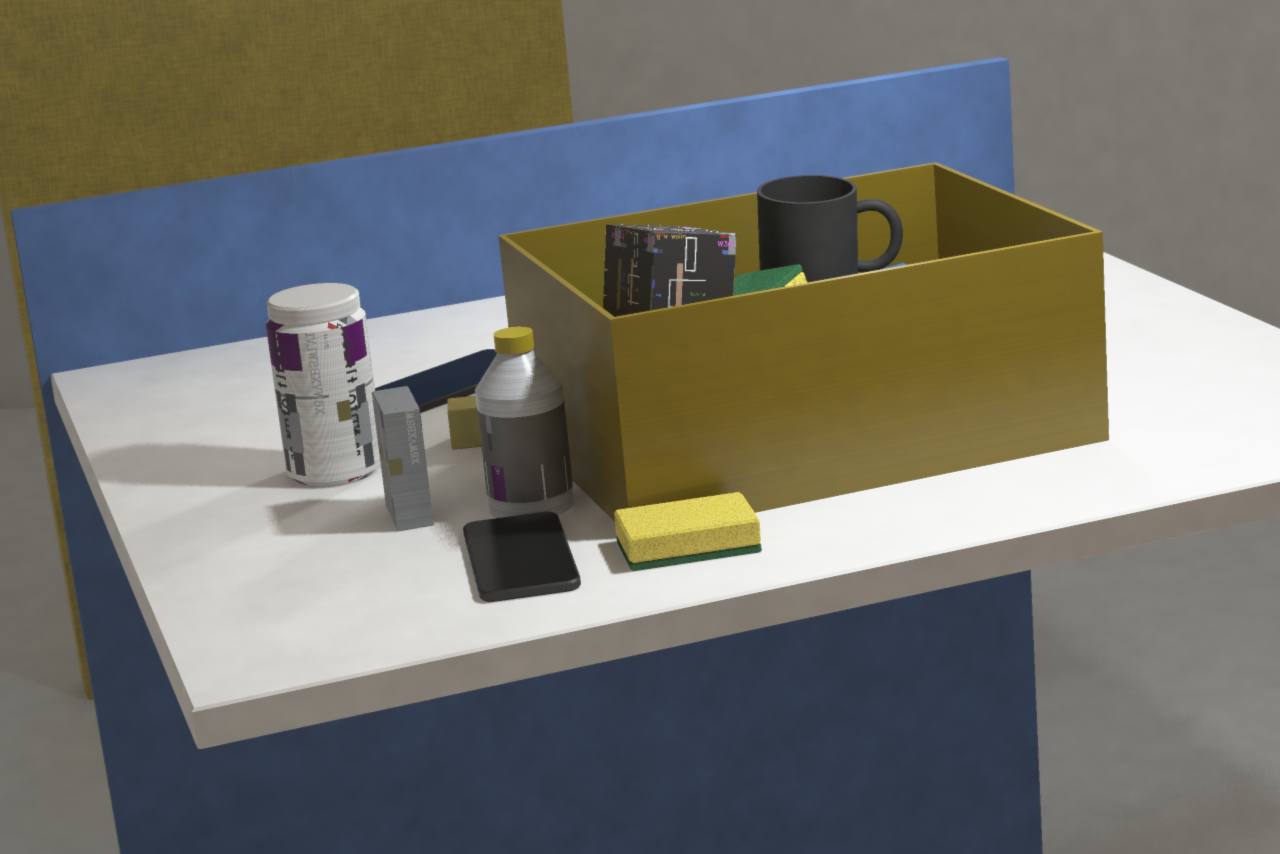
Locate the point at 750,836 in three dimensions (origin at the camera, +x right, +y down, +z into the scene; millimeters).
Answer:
(124, 459, 2851)

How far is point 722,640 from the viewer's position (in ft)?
9.09

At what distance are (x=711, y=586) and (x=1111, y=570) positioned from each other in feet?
7.83

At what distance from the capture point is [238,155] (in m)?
3.78

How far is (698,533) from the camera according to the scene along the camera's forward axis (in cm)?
183.1

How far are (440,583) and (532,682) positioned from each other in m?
0.88

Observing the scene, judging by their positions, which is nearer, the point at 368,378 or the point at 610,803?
the point at 368,378

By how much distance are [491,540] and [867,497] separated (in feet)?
0.94

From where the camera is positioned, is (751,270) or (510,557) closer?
(510,557)

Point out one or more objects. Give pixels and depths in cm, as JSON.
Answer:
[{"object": "phone", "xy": [520, 557], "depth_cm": 185.5}, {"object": "bottle", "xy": [523, 430], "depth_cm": 192.7}]

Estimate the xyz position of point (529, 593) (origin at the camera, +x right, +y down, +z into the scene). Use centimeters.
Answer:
(-7.8, 11.8, 180.1)

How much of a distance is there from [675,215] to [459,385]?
266 mm

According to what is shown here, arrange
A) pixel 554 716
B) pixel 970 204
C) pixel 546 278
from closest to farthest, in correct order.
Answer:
pixel 546 278 < pixel 970 204 < pixel 554 716

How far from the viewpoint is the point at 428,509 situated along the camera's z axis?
1954mm

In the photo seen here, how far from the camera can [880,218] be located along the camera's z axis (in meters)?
2.22

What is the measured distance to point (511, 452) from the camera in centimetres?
193.4

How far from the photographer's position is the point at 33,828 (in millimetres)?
3531

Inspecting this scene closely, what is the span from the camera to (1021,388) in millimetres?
1969
